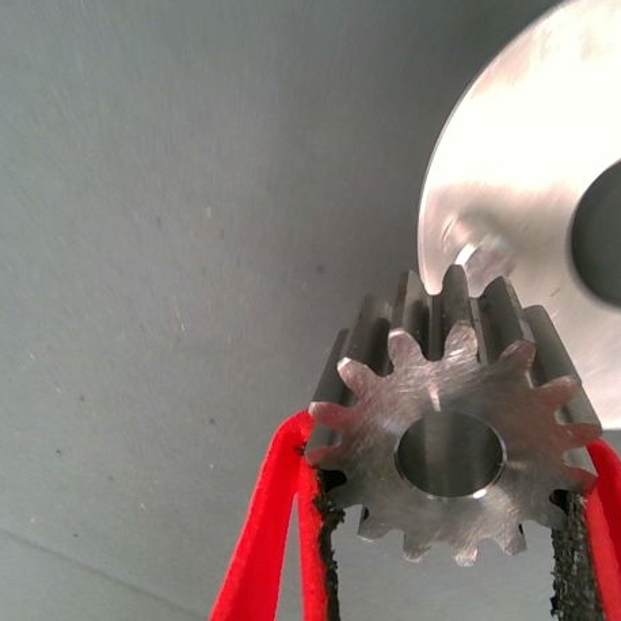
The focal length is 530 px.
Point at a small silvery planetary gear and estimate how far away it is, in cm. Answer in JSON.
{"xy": [437, 407], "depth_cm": 7.2}
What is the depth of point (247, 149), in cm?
14.8
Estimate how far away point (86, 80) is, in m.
0.140
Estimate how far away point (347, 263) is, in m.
0.160
